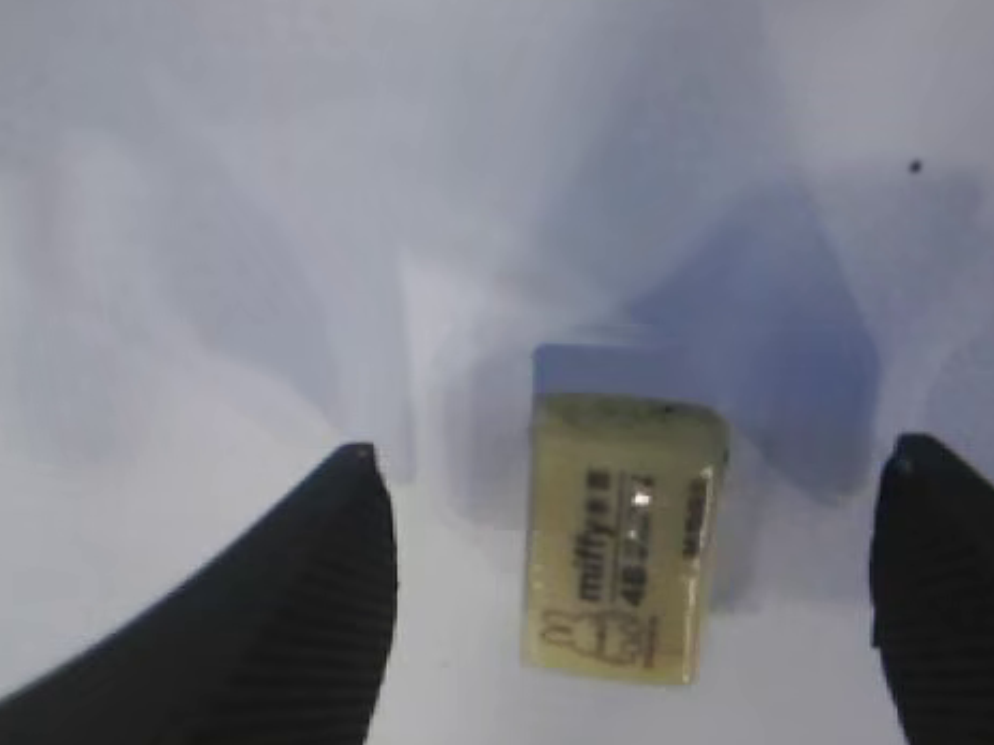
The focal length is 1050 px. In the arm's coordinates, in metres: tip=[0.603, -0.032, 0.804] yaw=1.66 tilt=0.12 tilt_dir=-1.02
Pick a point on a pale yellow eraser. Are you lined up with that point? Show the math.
Pale yellow eraser: pixel (621, 531)
Where the gripper would land: (624, 468)
Error right in the picture ≈ 0.000 m
Error up in the picture ≈ -0.004 m
Picture right, in the arm's axes = (cos(yaw), sin(yaw)) = (cos(1.66), sin(1.66)) = (-0.089, 0.996)
Picture up, in the arm's axes = (-sin(yaw), cos(yaw)) = (-0.996, -0.089)
Move = error right × picture right + error up × picture up = 0.000 × (-0.089, 0.996) + (-0.004) × (-0.996, -0.089) = (0.004, 0.000) m
Goal = tip + move = (0.603, -0.032) + (0.004, 0.000) = (0.607, -0.032) m
Length of the move = √(0.004² + 0.000²) = 0.004 m
Lined up (within 0.02 m)? 0.004 < 0.02, so yes
